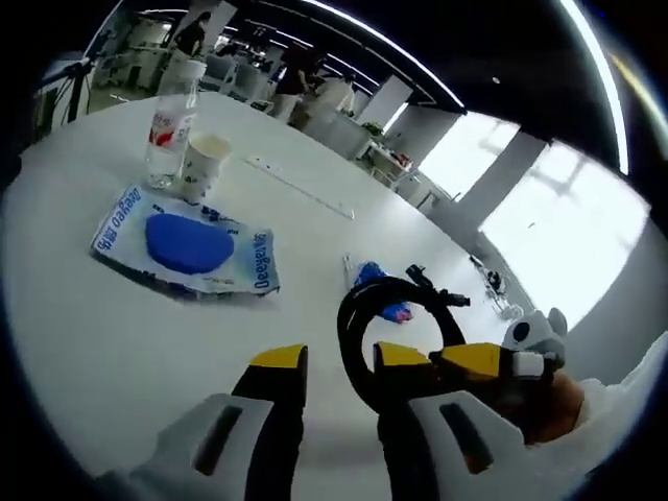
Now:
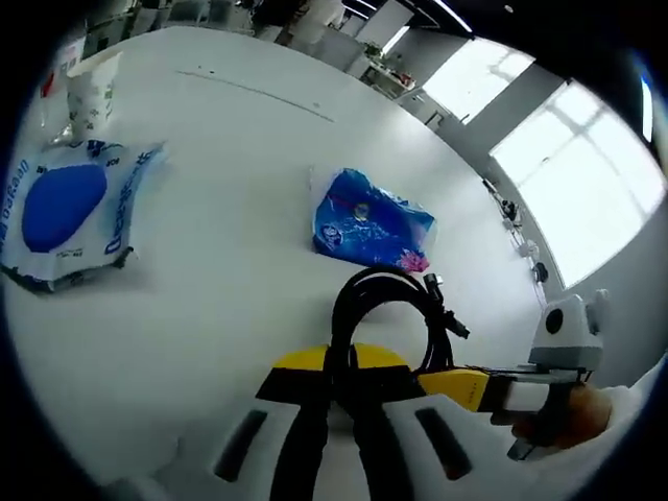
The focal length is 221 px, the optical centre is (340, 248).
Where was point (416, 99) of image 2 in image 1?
[413, 180]
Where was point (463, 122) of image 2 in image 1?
[456, 200]
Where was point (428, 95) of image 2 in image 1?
[424, 175]
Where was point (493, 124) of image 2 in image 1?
[482, 200]
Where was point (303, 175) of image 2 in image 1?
[342, 262]
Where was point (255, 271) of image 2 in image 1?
[326, 312]
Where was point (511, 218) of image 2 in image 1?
[496, 287]
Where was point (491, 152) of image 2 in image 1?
[479, 228]
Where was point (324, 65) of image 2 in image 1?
[339, 157]
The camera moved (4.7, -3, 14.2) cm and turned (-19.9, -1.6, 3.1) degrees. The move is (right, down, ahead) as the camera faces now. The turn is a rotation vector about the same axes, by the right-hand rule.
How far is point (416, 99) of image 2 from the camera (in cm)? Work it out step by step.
Same point in image 1: (413, 180)
Lens distortion: too large to triangulate
Depth ≈ 247.5 cm
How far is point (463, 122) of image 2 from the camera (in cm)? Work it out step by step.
Same point in image 1: (456, 200)
Lens distortion: too large to triangulate
Depth ≈ 236.9 cm
